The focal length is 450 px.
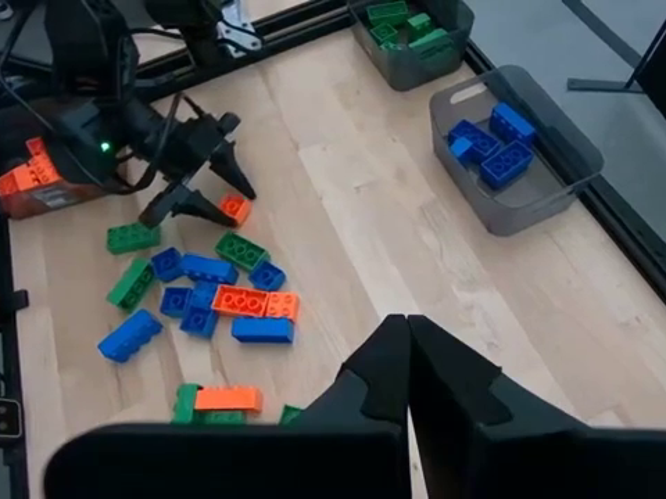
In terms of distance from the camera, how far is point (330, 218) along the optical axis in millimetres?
600

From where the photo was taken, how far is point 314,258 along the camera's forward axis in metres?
0.576

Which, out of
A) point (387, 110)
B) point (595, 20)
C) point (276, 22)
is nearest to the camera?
point (387, 110)

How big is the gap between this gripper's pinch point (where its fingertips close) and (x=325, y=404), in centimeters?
4.9

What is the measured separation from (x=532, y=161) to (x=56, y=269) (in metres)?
0.653

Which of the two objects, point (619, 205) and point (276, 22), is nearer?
point (619, 205)

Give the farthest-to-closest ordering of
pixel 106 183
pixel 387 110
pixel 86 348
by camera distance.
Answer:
pixel 387 110
pixel 86 348
pixel 106 183

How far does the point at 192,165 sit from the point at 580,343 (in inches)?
19.30

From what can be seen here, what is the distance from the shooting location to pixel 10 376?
567mm

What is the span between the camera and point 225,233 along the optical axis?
58.7cm

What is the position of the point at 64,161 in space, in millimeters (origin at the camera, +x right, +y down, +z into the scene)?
(-276, -91, 485)

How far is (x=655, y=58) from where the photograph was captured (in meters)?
1.480

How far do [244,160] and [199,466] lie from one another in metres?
0.659

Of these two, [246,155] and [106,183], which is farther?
[246,155]

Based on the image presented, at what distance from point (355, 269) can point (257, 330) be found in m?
0.139

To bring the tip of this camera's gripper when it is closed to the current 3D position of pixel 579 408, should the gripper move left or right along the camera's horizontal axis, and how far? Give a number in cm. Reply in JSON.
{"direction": "right", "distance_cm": 23.7}

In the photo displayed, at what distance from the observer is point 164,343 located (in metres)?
0.554

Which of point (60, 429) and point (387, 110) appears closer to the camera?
point (60, 429)

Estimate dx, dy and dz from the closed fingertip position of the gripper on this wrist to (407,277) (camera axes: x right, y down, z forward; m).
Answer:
(0.072, 0.015, 0.437)

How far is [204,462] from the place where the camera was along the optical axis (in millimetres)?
36

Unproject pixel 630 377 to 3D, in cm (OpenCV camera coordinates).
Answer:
(31.6, 13.6, 45.1)

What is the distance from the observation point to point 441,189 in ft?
1.950

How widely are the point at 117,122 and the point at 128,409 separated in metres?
0.319

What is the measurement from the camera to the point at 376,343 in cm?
8.6

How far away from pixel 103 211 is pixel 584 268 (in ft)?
2.120

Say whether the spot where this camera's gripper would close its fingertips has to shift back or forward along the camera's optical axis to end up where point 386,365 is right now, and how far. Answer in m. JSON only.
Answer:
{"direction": "back", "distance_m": 0.033}

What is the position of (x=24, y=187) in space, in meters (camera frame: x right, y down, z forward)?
(-0.415, -0.083, 0.638)
